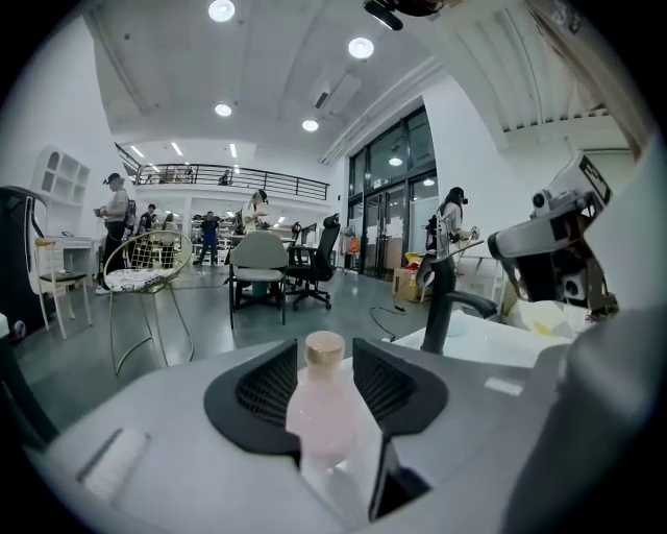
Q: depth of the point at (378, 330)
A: The estimated depth of the point at (378, 330) from the camera is 1.35 meters.
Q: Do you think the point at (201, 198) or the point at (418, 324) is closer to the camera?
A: From the camera's viewpoint, the closer of the point at (201, 198) and the point at (418, 324) is the point at (418, 324).
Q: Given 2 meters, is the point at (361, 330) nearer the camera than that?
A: Yes
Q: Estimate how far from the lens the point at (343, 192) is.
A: The point at (343, 192) has a depth from the camera of 5.33 meters.
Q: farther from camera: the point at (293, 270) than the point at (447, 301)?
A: Yes
